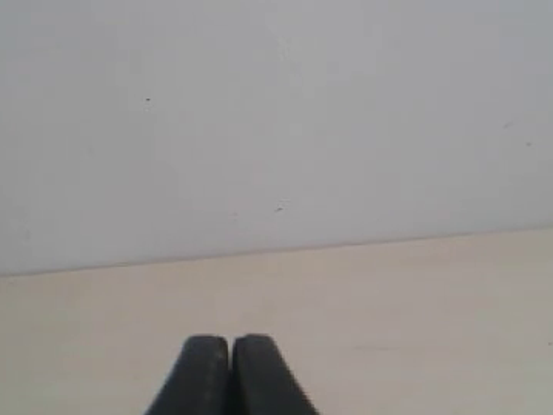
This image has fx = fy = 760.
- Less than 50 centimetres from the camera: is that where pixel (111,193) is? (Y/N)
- N.
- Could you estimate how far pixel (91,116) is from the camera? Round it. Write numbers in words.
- Sixty-five centimetres.
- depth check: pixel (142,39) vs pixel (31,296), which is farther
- Pixel (31,296).
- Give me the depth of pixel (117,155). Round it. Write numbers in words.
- Sixty-seven centimetres.
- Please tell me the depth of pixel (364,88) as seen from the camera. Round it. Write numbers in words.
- Sixty-two centimetres.
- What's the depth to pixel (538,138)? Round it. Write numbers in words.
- Sixty-three centimetres.
